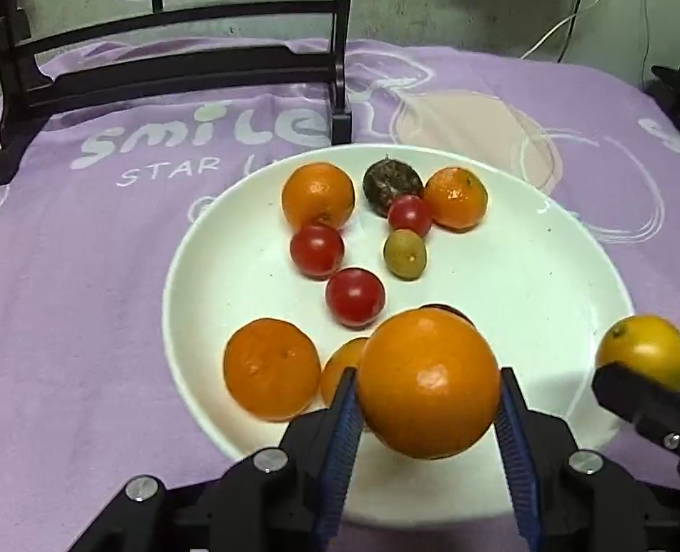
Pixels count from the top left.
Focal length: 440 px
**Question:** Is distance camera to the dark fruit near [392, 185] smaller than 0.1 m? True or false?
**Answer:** False

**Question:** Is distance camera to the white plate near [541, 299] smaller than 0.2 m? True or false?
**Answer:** False

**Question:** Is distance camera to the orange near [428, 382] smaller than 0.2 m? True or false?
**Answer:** True

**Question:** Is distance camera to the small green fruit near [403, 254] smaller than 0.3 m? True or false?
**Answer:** True

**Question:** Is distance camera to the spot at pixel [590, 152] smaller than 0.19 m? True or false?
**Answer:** False

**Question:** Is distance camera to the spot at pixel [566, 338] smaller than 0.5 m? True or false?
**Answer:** True

